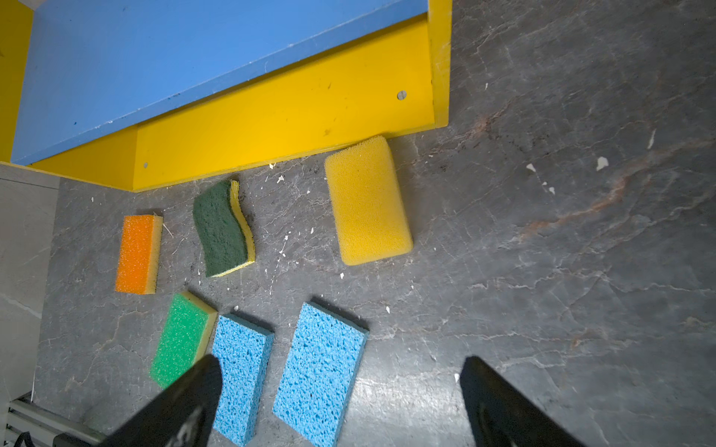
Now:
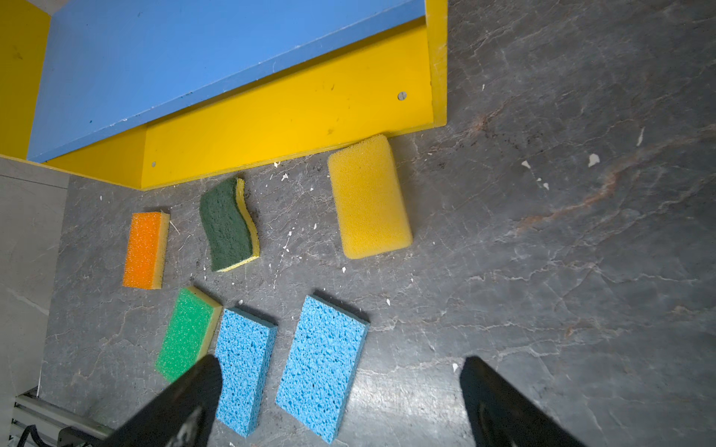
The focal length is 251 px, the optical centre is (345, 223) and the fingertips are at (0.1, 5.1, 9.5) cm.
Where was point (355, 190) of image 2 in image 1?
[353, 194]
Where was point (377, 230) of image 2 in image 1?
[376, 236]
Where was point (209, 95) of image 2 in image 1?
[199, 96]
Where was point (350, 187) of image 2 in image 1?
[348, 190]
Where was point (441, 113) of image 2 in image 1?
[442, 113]
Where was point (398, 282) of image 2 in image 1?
[397, 289]
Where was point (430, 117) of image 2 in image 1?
[431, 117]
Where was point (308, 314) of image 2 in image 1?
[305, 321]
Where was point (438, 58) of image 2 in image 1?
[441, 57]
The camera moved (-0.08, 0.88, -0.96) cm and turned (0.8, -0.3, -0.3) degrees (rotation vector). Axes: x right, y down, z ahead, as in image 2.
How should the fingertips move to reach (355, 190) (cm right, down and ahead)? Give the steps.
Match in image 1: (353, 194)
Lens distortion: small
Without the rotation = (353, 194) rotated by (-0.8, 0.3, 0.3) degrees = (354, 198)
Disparity in y = 198 - 190 = 8 px, too small to triangulate
Estimated depth ≈ 26.6 cm
Right of the camera ≈ 1.1 cm
Down from the camera ≈ -3.3 cm
Offset = (right, down, depth) - fingertips = (1.1, -3.3, 26.6) - (0.1, 5.1, 9.5) = (1.0, -8.4, 17.1) cm
If I closed now, would that point be between the fingertips? no
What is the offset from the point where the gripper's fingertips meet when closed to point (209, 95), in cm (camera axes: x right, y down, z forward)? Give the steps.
Match in image 1: (199, 96)
Lens distortion: small
Without the rotation = (199, 96) rotated by (-0.8, 0.3, 0.3) degrees = (202, 100)
Disparity in x = 202 - 209 = -7 px, too small to triangulate
Estimated depth ≈ 20.6 cm
Right of the camera ≈ -11.1 cm
Down from the camera ≈ -9.9 cm
Offset = (right, down, depth) - fingertips = (-11.1, -9.9, 20.6) - (0.1, 5.1, 9.5) = (-11.2, -15.0, 11.1) cm
If I closed now, would that point be between the fingertips? no
